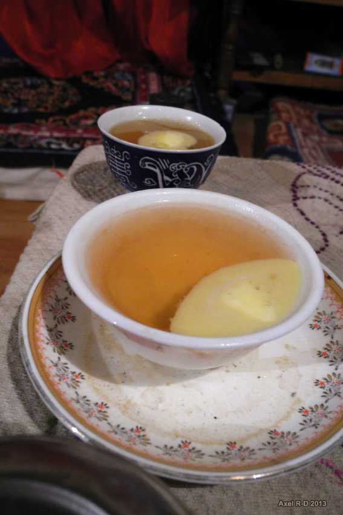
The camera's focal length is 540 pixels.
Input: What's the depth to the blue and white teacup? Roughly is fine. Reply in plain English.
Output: The blue and white teacup sits about 340 millimeters away.
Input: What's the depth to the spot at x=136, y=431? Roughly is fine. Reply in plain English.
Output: The spot at x=136, y=431 sits about 230 millimeters away.
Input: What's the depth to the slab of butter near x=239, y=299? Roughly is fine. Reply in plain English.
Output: The slab of butter near x=239, y=299 sits about 252 millimeters away.
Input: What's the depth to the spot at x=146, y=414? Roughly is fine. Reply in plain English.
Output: The spot at x=146, y=414 sits about 240 millimeters away.
